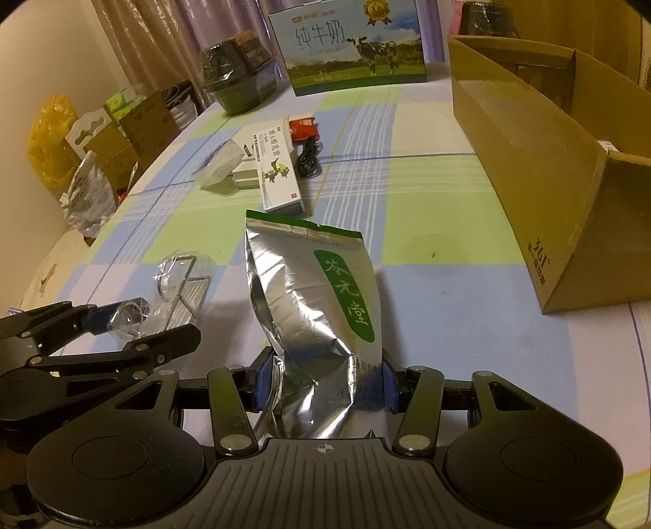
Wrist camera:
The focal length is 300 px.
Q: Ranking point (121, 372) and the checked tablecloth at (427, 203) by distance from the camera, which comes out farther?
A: The checked tablecloth at (427, 203).
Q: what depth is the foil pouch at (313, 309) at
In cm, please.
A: Roughly 11.8 cm.
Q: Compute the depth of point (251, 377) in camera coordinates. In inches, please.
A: Roughly 3.9 in.
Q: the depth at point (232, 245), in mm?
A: Roughly 304 mm.
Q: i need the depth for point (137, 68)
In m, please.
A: Roughly 1.274 m.
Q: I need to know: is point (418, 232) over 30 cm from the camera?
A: No.
